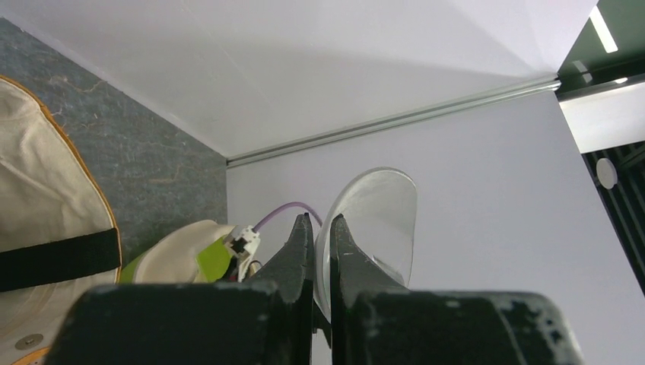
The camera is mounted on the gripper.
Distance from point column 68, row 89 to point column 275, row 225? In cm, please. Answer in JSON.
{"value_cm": 57.1}
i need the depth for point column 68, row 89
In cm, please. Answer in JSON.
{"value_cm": 55.0}
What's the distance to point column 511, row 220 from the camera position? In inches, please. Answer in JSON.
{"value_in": 30.7}
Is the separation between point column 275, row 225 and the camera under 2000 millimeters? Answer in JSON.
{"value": true}
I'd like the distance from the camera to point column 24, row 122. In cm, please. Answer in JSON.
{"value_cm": 21.4}
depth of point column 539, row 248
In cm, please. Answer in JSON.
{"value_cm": 74.5}
